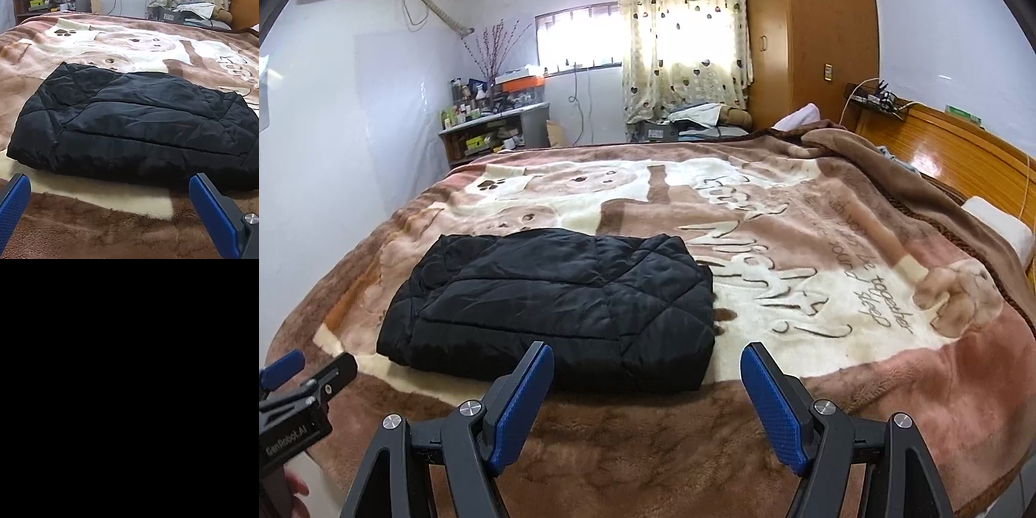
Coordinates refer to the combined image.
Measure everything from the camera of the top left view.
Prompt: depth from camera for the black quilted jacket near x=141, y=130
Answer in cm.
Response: 34.4

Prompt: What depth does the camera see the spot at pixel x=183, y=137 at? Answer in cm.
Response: 34.4

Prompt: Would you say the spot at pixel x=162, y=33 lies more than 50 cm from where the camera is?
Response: yep

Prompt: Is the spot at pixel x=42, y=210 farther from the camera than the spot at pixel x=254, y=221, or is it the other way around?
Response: spot at pixel x=42, y=210

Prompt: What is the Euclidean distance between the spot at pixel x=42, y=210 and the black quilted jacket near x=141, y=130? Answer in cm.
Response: 21.2

